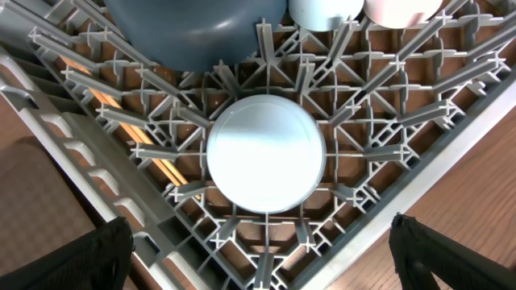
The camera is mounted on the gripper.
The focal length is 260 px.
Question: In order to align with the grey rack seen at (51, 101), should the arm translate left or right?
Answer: left

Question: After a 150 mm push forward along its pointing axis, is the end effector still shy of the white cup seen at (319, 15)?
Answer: yes

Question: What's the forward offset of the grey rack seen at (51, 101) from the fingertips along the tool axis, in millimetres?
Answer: around 208 mm

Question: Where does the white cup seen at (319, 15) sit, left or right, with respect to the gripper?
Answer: right

